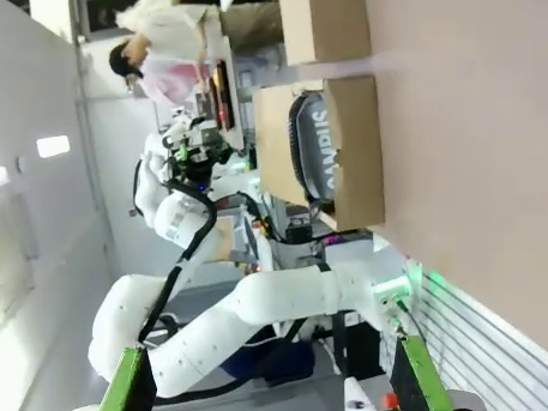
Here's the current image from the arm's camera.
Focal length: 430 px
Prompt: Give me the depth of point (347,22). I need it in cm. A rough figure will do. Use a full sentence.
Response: In this image, the depth of point (347,22) is roughly 62 centimeters.

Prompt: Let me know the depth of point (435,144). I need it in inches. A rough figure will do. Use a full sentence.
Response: In this image, the depth of point (435,144) is roughly 21 inches.

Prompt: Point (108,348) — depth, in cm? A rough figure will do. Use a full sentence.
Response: From the lens, point (108,348) is about 88 centimeters away.

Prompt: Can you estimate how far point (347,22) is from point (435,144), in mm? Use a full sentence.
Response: The estimated distance from point (347,22) to point (435,144) is 241 millimeters.

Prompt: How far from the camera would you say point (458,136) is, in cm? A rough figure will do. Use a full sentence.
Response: Point (458,136) has a depth from the camera of 47 centimeters.

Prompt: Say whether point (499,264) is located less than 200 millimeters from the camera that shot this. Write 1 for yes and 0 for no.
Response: 0

